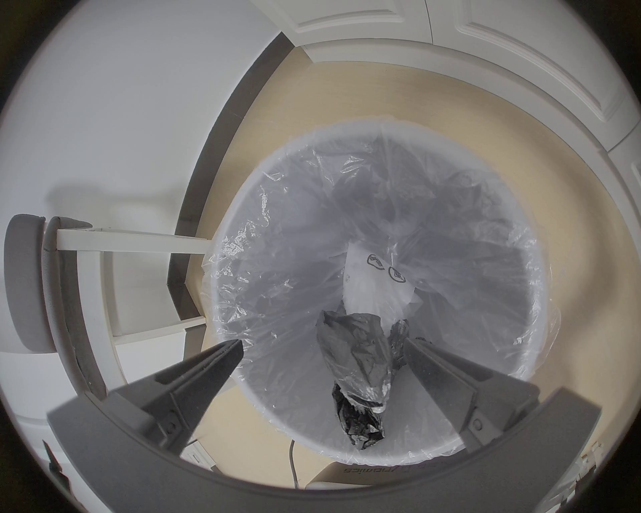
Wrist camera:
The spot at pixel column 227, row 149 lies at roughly 22 inches from the camera.
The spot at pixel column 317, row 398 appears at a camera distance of 5 inches.
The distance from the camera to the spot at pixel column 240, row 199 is 5 inches.
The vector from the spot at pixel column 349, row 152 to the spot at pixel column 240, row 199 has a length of 3 inches.
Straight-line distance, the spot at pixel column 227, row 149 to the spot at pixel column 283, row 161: 27 inches.
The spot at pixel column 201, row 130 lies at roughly 18 inches from the camera.
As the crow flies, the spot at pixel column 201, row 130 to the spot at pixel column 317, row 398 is 31 inches.
